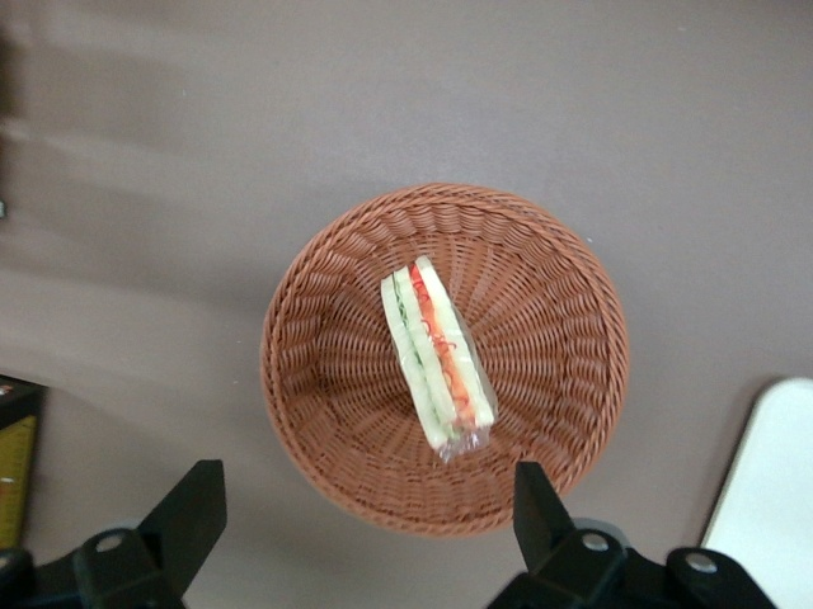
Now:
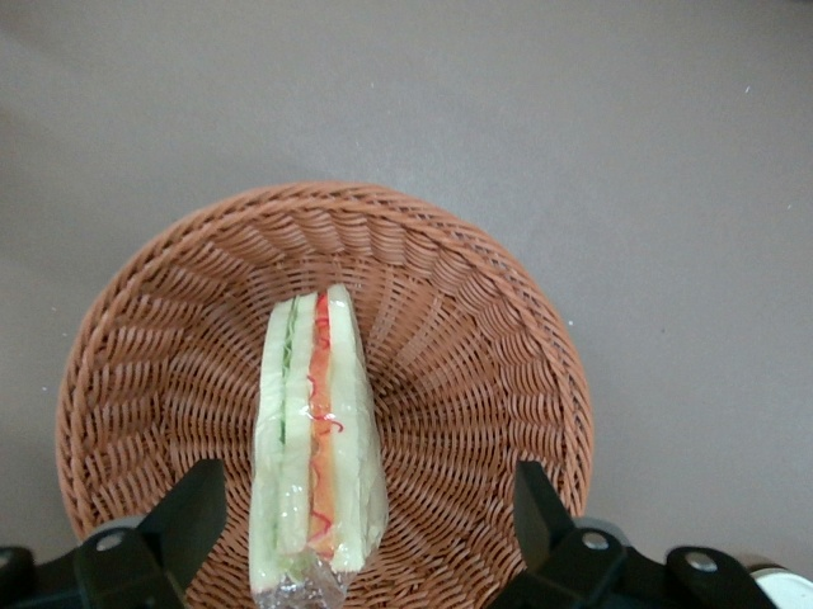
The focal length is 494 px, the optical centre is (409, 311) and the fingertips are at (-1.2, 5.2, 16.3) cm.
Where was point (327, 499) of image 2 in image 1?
[461, 387]
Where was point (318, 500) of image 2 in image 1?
[455, 390]
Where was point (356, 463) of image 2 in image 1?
[471, 363]
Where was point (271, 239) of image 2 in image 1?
[367, 238]
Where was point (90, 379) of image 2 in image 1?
[278, 361]
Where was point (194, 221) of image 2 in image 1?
[320, 239]
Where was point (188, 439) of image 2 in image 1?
[342, 390]
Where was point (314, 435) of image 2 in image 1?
[439, 355]
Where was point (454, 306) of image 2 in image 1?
[502, 250]
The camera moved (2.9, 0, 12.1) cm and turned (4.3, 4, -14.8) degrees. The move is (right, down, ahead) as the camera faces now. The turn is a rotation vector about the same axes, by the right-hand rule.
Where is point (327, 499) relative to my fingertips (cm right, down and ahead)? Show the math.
Match in image 1: (461, 387)
Lens distortion: small
Corrected for the turn = (461, 387) rotated by (-4.3, -4, 14.8) degrees = (401, 431)
Disparity in x = 401 − 327 = 74 px
Pixels from centre = 401 − 409 = -8 px
Depth = (focal length × move right − pixels from centre × move ahead) ÷ disparity = (494 × 2.9 − (-8) × 12.1) ÷ 74 = (1432.6 − (-96.8)) ÷ 74 = 1529.4 ÷ 74 = 20.7 cm
Right of the camera = (x − centre x) × depth ÷ focal length = (327 − 409) × 20.7 ÷ 494 = -3.4 cm
Down from the camera = (y − centre y) × depth ÷ focal length = (499 − 311) × 20.7 ÷ 494 = 7.9 cm
From the fingertips = (right, down, depth) − fingertips = (-3.4, 7.9, 20.7) − (-1.2, 5.2, 16.3) = (-2.2, 2.7, 4.4) cm
Is that point where the fingertips would close? no
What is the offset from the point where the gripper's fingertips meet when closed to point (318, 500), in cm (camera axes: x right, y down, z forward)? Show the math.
Match in image 1: (455, 390)
Lens distortion: small
Corrected for the turn = (455, 390) rotated by (-4.3, -4, 14.8) degrees = (394, 433)
Disparity in x = 394 − 318 = 76 px
Pixels from centre = 394 − 409 = -15 px
Depth = (focal length × move right − pixels from centre × move ahead) ÷ disparity = (494 × 2.9 − (-15) × 12.1) ÷ 76 = (1432.6 − (-181.5)) ÷ 76 = 1614.1 ÷ 76 = 21.2 cm
Right of the camera = (x − centre x) × depth ÷ focal length = (318 − 409) × 21.2 ÷ 494 = -3.9 cm
Down from the camera = (y − centre y) × depth ÷ focal length = (500 − 311) × 21.2 ÷ 494 = 8.1 cm
From the fingertips = (right, down, depth) − fingertips = (-3.9, 8.1, 21.2) − (-1.2, 5.2, 16.3) = (-2.7, 2.9, 4.9) cm
Is that point where the fingertips would close? no
